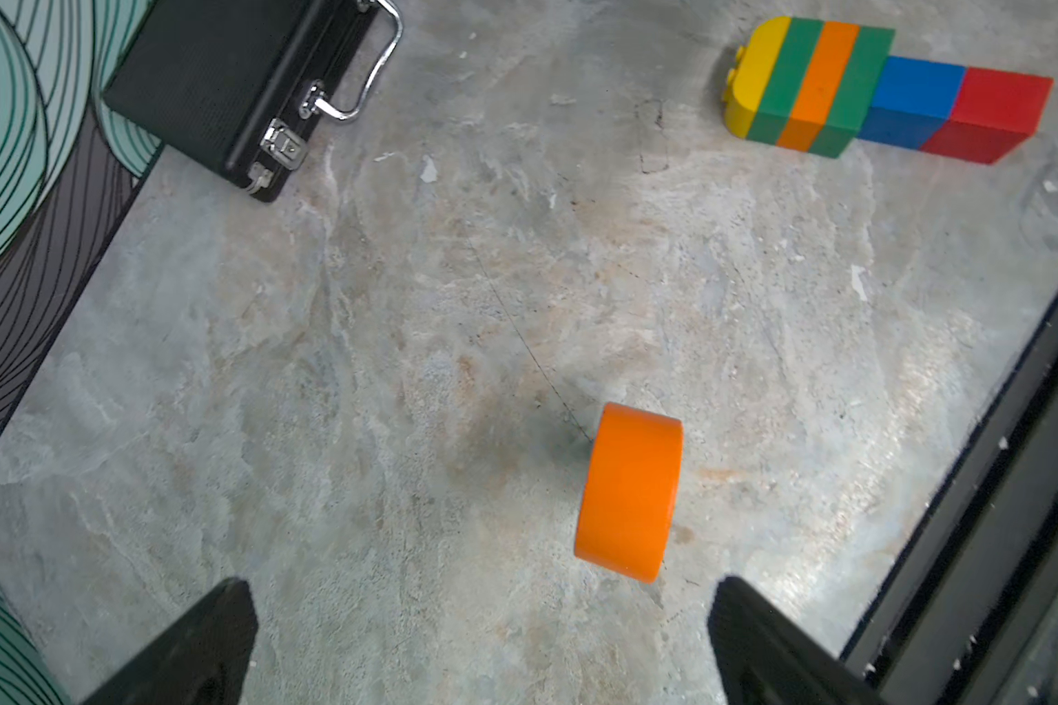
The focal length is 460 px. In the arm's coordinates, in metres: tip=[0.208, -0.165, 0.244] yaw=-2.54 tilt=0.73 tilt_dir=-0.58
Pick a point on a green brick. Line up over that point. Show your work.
Green brick: at (802, 35)
Spot straight below the gripper: (592, 481)
Gap right in the image ≈ 0.146 m
Gap up in the image ≈ 0.262 m
Image right, in the arm's axes = (cos(yaw), sin(yaw)) = (cos(-2.54), sin(-2.54)) = (-0.824, -0.566)
Image up, in the arm's axes = (-sin(yaw), cos(yaw)) = (0.566, -0.824)
Move = gap right * image right + gap up * image up = 0.146 * (-0.824, -0.566) + 0.262 * (0.566, -0.824) = (0.028, -0.299) m
New position = tip + move = (0.208, -0.165) + (0.028, -0.299) = (0.236, -0.464) m
Distance to move = sqrt(0.028^2 + (-0.299)^2) = 0.300 m
Lined up before the move (within 0.02 m)? 0.300 >= 0.02, so no
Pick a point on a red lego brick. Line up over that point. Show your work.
Red lego brick: at (1000, 101)
Spot straight below the gripper: (592, 481)
Gap right in the image ≈ 0.232 m
Gap up in the image ≈ 0.198 m
Image right, in the arm's axes = (cos(yaw), sin(yaw)) = (cos(-2.54), sin(-2.54)) = (-0.824, -0.566)
Image up, in the arm's axes = (-sin(yaw), cos(yaw)) = (0.566, -0.824)
Move = gap right * image right + gap up * image up = 0.232 * (-0.824, -0.566) + 0.198 * (0.566, -0.824) = (-0.079, -0.294) m
New position = tip + move = (0.208, -0.165) + (-0.079, -0.294) = (0.129, -0.459) m
Distance to move = sqrt((-0.079)^2 + (-0.294)^2) = 0.304 m
Lined up before the move (within 0.02 m)? 0.304 >= 0.02, so no
